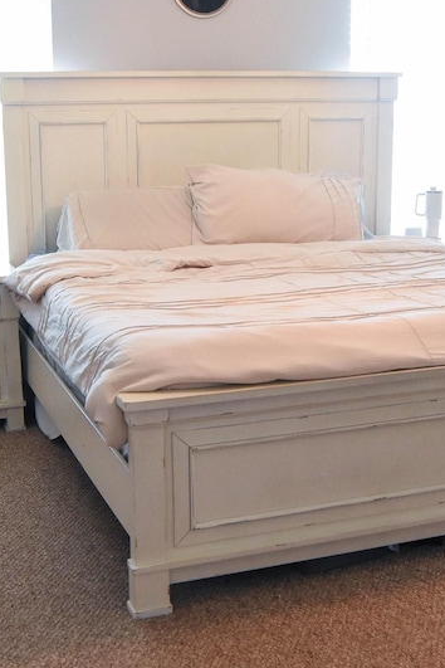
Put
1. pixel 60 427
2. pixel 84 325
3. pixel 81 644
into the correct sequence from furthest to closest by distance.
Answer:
1. pixel 60 427
2. pixel 84 325
3. pixel 81 644

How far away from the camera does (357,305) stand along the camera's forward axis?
2.96 m

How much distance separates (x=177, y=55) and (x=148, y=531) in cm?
273

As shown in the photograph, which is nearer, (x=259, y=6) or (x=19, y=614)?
(x=19, y=614)

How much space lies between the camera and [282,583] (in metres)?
2.67

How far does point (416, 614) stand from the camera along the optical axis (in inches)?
98.9

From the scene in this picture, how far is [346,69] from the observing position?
473cm

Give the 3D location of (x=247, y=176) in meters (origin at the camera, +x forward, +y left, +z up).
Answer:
(4.14, -0.11, 0.70)

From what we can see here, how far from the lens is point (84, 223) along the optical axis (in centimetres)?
398

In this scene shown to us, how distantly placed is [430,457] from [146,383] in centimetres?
90

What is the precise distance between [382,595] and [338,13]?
314 cm

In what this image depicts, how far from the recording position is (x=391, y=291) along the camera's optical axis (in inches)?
125

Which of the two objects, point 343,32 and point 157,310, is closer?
point 157,310

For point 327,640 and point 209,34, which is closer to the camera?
point 327,640

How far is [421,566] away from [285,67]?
276 centimetres

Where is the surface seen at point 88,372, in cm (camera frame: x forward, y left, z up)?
(262, 38, -11)

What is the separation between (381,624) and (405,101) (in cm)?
326

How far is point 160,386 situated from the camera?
7.83 feet

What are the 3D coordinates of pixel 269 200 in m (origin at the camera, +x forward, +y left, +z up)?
(4.07, -0.21, 0.58)

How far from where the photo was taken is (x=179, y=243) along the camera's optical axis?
4021mm

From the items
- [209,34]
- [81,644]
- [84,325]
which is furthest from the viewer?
[209,34]

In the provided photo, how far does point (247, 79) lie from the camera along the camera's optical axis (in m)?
4.41

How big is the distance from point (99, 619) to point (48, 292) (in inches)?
52.7
